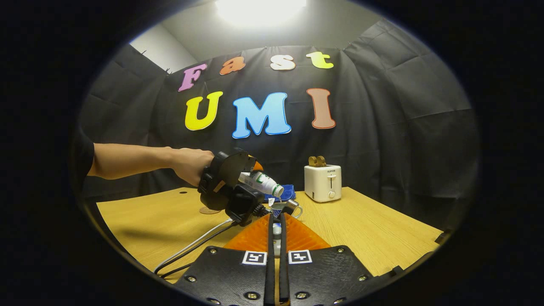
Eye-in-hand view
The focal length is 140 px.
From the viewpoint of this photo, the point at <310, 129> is 76.6cm away.
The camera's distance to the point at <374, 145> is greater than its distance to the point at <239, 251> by 58.0cm.
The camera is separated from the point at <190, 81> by 88.5cm.
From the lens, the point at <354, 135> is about 71.5cm away.
